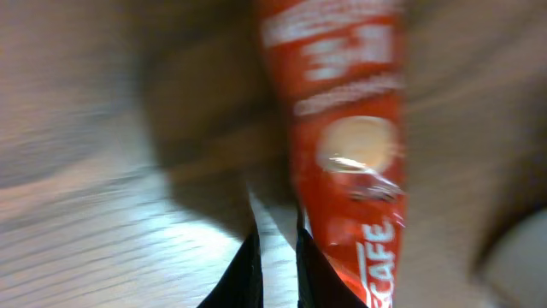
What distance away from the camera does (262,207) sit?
0.09 meters

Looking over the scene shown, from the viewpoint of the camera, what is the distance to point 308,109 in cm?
7.3

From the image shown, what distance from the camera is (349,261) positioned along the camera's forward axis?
0.09 metres

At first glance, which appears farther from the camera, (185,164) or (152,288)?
(152,288)

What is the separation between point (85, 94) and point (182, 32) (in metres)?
0.03

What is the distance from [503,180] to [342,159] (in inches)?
2.45

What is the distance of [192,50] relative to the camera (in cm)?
7.0

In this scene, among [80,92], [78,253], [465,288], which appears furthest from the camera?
[465,288]

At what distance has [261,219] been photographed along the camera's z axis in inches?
3.67

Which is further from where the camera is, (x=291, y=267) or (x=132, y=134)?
(x=291, y=267)

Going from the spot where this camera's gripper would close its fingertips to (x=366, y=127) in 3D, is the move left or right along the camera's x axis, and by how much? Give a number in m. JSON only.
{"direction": "right", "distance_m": 0.026}

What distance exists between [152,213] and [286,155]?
0.05m

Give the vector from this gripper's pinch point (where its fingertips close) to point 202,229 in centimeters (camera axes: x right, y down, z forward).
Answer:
(-2.3, -0.9, -0.2)

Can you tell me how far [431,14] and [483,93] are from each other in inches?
1.16

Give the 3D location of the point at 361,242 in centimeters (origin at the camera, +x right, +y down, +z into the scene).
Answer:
(2.8, 2.8, 8.7)

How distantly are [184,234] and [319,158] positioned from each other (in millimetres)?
52

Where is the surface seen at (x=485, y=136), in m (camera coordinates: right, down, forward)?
(0.067, -0.005, 0.086)

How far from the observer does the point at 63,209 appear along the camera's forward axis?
0.09m

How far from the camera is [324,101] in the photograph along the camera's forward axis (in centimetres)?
7.2

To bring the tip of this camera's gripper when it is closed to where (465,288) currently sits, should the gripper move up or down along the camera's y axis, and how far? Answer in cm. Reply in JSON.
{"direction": "down", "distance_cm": 2.3}

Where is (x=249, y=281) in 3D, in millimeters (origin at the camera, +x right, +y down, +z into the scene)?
(-5, 32, 69)

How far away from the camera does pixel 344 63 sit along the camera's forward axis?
68mm

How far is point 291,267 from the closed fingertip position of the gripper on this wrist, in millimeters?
14

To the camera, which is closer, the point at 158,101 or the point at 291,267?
the point at 158,101

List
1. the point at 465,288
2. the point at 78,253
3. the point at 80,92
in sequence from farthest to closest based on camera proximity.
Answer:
the point at 465,288 → the point at 78,253 → the point at 80,92

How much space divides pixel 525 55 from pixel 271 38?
0.07 m

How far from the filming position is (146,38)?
0.221ft
